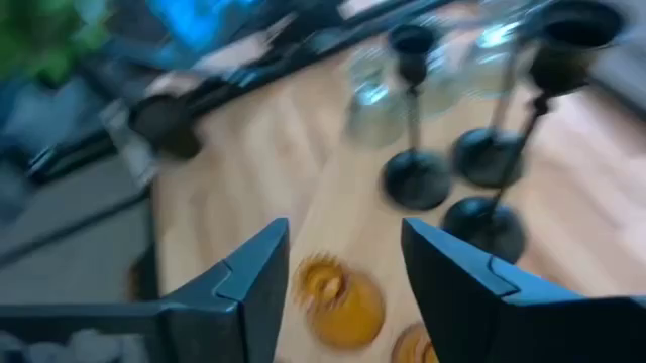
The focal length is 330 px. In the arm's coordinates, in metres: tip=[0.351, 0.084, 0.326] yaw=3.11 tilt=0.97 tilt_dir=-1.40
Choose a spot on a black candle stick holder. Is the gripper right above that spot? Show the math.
Black candle stick holder: pixel (416, 170)
Where the gripper would land: (403, 332)
Gap right in the image ≈ 0.031 m
Gap up in the image ≈ 0.134 m
Image right, in the arm's axes = (cos(yaw), sin(yaw)) = (cos(3.11), sin(3.11)) = (-1.000, 0.032)
Image up, in the arm's axes = (-sin(yaw), cos(yaw)) = (-0.032, -1.000)
Move = gap right * image right + gap up * image up = 0.031 * (-1.000, 0.032) + 0.134 * (-0.032, -1.000) = (-0.035, -0.133) m
Goal = tip + move = (0.351, 0.084) + (-0.035, -0.133) = (0.316, -0.049) m
Length of the move = sqrt((-0.035)^2 + (-0.133)^2) = 0.138 m
Lined up (within 0.02 m)? 0.138 >= 0.02, so no
